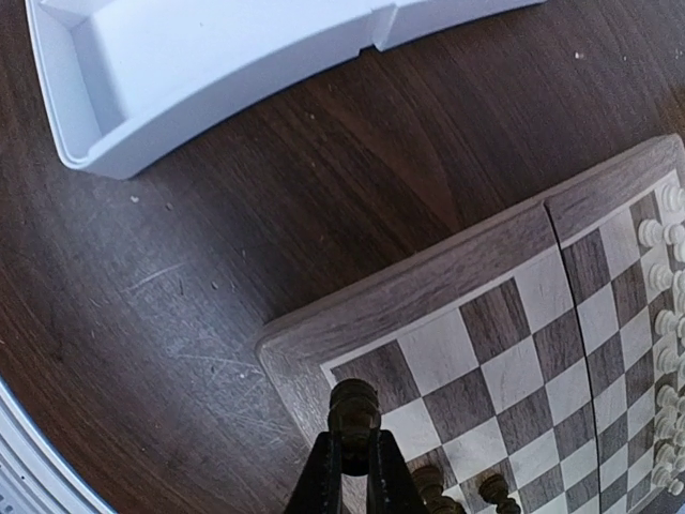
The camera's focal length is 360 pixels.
Prompt: From the camera, how far is the spot at pixel (x=583, y=472)?
Response: I'd estimate 6.5 inches.

Prompt: Of the spot at pixel (x=263, y=334) and the spot at pixel (x=518, y=27), is the latter farther from the camera?
Response: Yes

Prompt: What's the as-the-crow-flies distance from the spot at pixel (x=263, y=334) to the spot at pixel (x=518, y=27)?
Response: I get 8.5 inches.

Prompt: the depth at the spot at pixel (x=209, y=321)?
Response: Looks like 6.3 inches.

